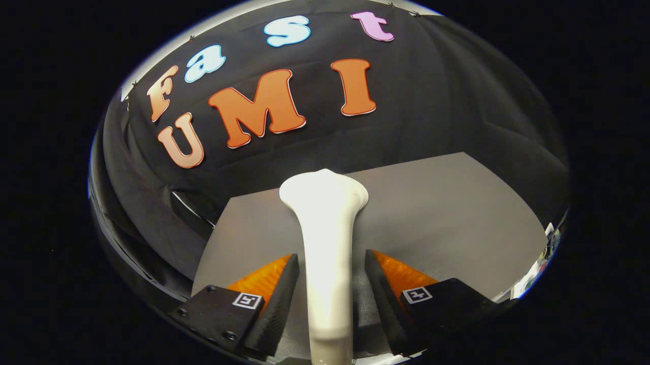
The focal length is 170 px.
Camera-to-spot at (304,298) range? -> I'd estimate 13.0 centimeters.
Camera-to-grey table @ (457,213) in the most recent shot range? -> The grey table @ (457,213) in the most recent shot sits about 17.2 centimeters away.
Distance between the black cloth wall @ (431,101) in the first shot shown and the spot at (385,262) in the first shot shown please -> 95.8 centimeters or so.
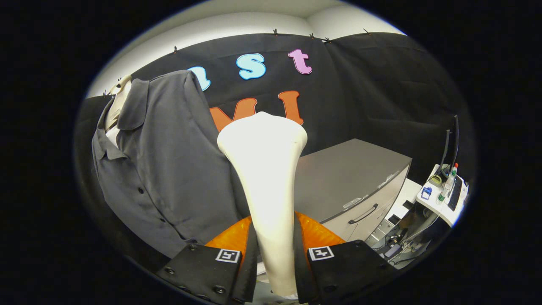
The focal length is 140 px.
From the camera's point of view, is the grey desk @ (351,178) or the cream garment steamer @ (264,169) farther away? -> The grey desk, I'd say.
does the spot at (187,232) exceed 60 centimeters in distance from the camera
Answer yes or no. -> No
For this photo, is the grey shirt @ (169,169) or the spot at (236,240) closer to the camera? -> The spot at (236,240) is closer.
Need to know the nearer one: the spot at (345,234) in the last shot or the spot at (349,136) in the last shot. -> I'd say the spot at (345,234) in the last shot.
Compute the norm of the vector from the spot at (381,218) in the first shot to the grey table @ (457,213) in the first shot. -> Close to 10.9 centimeters.
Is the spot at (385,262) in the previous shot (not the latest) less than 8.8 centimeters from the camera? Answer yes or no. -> No
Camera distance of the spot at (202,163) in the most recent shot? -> 24.8 centimeters.
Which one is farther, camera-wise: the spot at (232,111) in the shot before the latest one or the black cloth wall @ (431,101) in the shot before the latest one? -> The farther one is the black cloth wall @ (431,101) in the shot before the latest one.
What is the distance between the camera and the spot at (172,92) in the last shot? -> About 19.8 centimeters from the camera.
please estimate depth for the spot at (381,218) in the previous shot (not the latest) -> It's 20.3 centimeters away.
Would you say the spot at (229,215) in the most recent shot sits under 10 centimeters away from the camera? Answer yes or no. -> No
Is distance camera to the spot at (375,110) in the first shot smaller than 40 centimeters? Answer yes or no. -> No
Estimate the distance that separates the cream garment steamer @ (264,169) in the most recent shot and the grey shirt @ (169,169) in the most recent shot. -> It comes to 24.2 centimeters.
